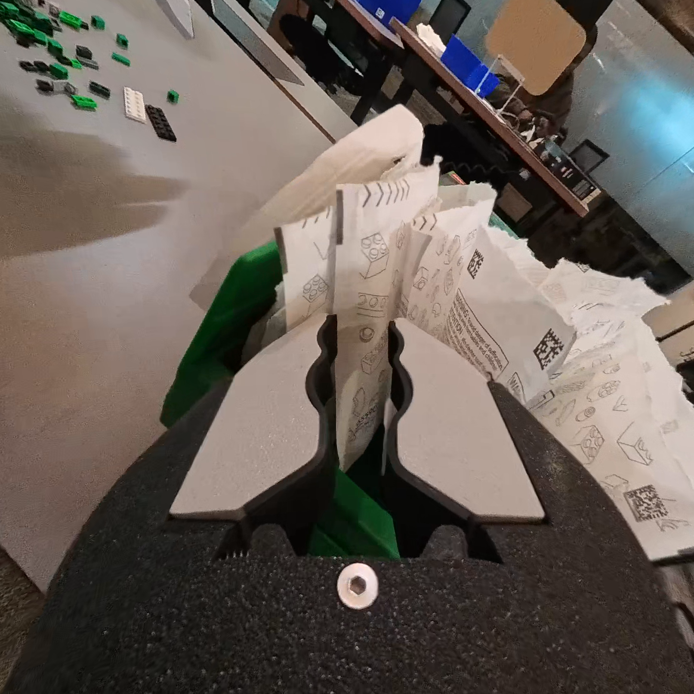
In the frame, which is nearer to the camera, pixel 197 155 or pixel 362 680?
pixel 362 680

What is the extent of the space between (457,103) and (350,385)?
81.71 inches

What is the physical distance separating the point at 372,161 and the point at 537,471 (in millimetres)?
204

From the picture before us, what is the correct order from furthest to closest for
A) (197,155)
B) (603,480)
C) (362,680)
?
(197,155), (603,480), (362,680)

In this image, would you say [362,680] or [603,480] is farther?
[603,480]

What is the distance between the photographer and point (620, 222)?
3128mm

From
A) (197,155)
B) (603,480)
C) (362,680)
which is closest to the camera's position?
(362,680)

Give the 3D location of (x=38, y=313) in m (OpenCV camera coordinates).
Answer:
(-0.172, -0.019, 0.203)

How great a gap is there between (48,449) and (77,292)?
99mm

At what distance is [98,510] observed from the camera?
65 mm

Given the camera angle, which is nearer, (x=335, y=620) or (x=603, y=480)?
(x=335, y=620)

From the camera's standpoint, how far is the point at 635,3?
2.57 meters

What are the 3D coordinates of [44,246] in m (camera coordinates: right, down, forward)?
(-0.189, -0.063, 0.226)

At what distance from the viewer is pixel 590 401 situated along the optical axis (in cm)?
17.1

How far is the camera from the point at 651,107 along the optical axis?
273.4 cm

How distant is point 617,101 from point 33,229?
4108 mm

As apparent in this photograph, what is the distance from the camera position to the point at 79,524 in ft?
0.53

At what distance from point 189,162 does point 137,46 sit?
21.3 centimetres

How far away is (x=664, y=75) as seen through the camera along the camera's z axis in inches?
103.60

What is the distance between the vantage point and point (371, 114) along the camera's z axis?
10.957 feet

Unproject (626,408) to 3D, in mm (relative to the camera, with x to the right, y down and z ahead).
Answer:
(125, 27, 148)

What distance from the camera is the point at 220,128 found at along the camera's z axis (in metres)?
0.42

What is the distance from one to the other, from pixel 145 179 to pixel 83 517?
0.887 feet
